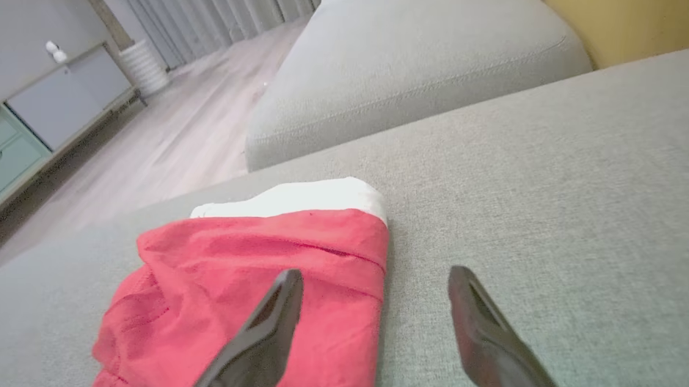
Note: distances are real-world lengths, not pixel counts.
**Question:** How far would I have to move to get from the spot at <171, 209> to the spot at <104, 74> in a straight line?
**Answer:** Just about 287.4 cm.

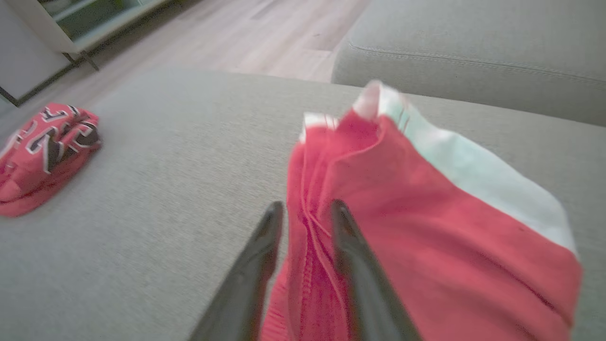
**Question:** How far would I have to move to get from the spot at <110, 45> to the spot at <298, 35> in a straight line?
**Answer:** Just about 158.2 cm.

